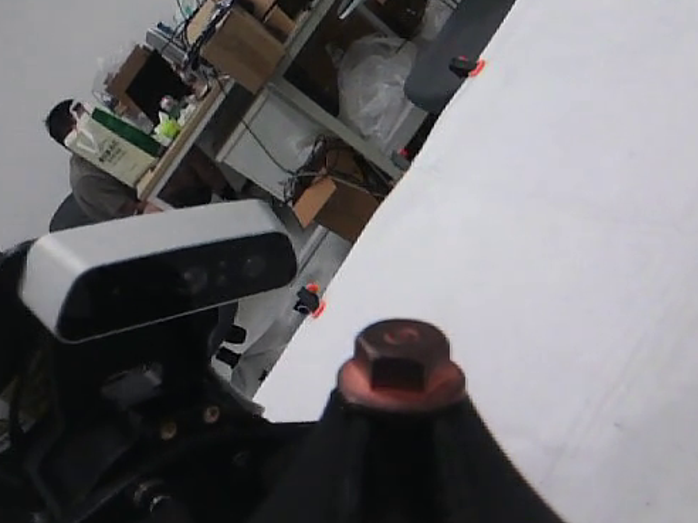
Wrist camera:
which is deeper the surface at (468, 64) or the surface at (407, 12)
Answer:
surface at (407, 12)
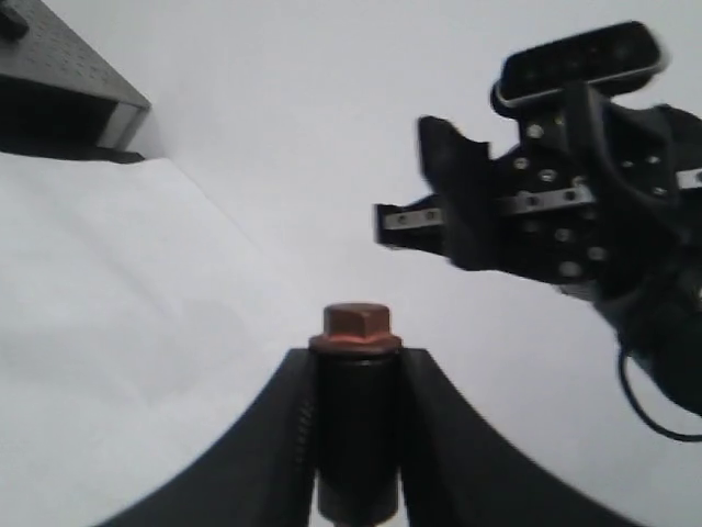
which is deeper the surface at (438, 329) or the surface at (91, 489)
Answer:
surface at (438, 329)
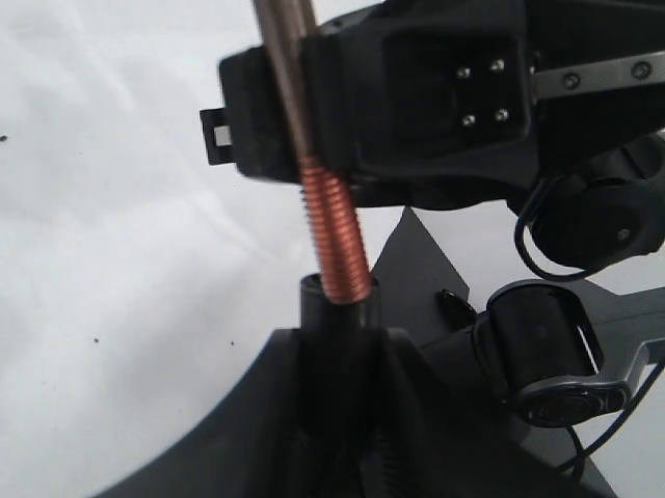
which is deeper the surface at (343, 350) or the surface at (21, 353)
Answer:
surface at (21, 353)
